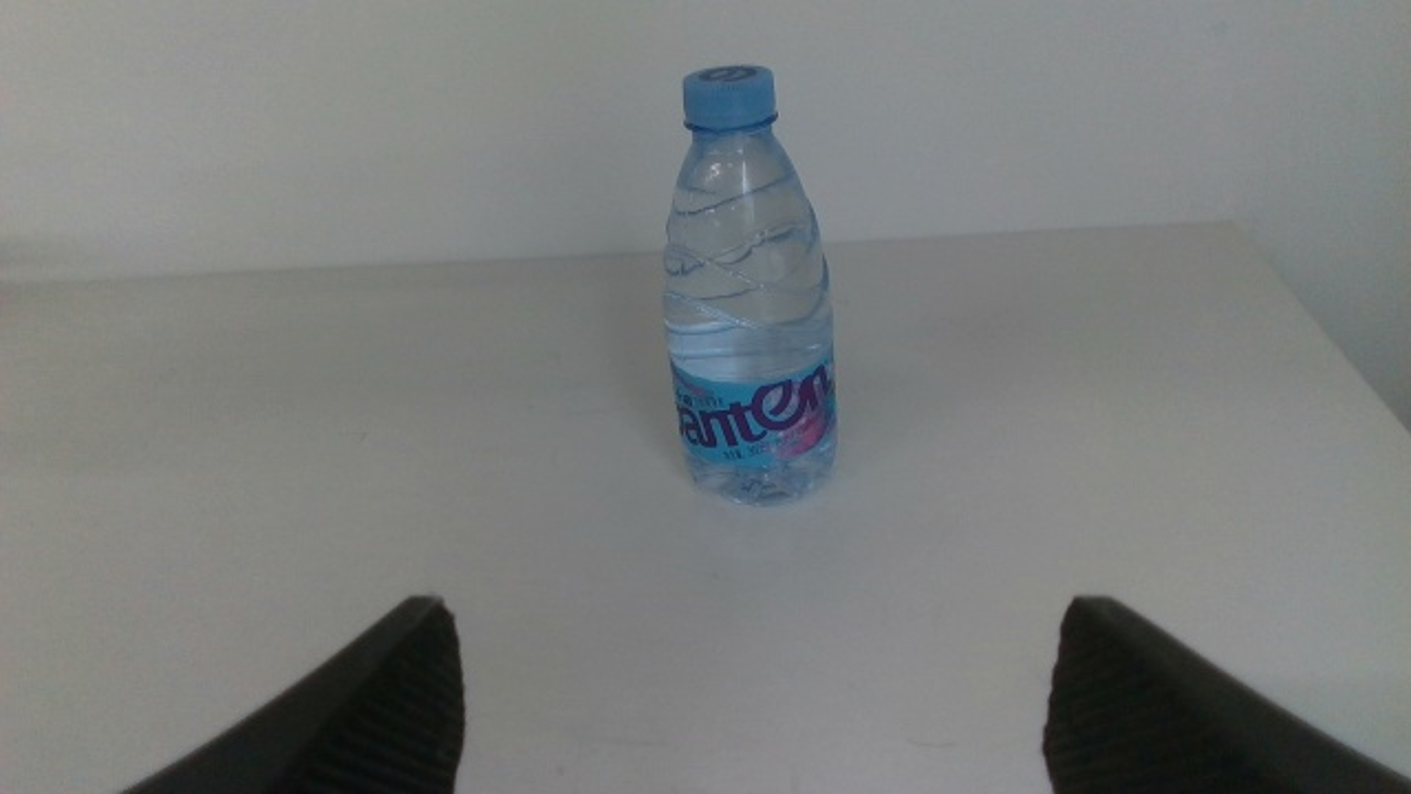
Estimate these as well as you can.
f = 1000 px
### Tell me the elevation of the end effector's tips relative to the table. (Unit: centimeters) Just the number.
16

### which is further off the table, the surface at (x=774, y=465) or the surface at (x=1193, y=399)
surface at (x=774, y=465)

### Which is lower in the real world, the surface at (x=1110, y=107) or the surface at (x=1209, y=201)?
surface at (x=1209, y=201)

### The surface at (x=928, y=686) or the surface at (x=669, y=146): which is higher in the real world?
surface at (x=669, y=146)

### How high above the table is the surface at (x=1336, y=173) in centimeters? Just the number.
3

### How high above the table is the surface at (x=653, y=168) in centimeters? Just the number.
6

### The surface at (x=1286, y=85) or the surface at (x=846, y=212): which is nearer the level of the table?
surface at (x=846, y=212)

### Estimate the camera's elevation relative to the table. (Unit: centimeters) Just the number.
25

